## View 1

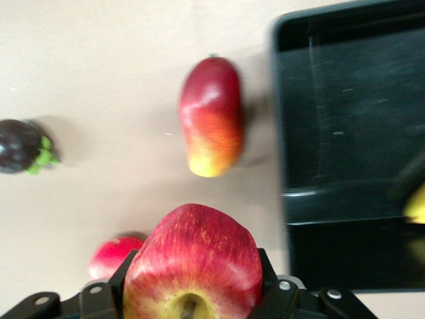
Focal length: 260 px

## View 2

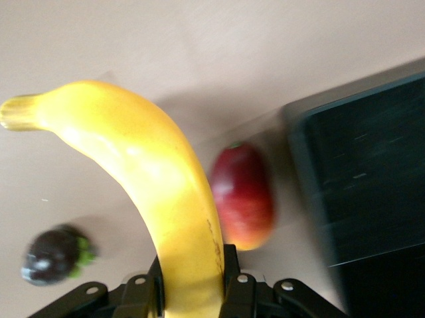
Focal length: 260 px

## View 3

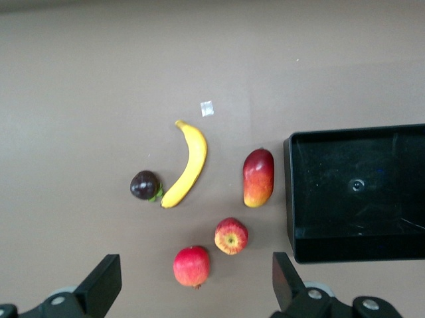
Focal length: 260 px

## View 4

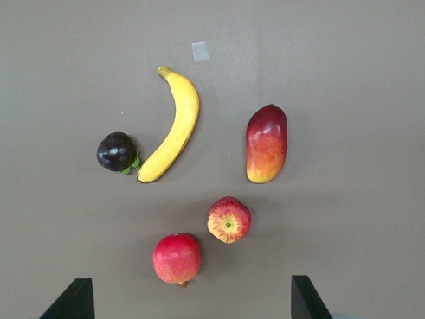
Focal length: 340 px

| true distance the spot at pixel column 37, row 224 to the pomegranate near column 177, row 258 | 10.5 inches |
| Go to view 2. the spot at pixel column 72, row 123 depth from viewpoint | 4.4 inches |
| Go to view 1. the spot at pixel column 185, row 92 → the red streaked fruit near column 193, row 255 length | 6.5 inches |
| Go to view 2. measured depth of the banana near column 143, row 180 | 4.4 inches |
